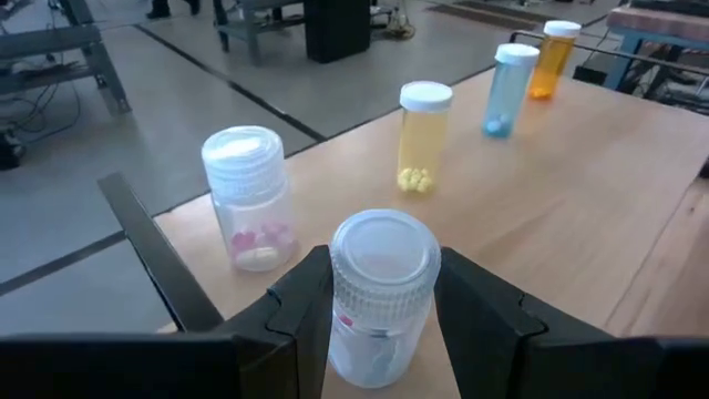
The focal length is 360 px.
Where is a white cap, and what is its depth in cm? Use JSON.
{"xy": [427, 95], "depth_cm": 18.1}
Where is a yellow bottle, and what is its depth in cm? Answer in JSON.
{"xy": [562, 31], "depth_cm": 28.8}
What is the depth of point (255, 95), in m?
2.630
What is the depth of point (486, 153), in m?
0.255
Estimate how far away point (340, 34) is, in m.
3.121
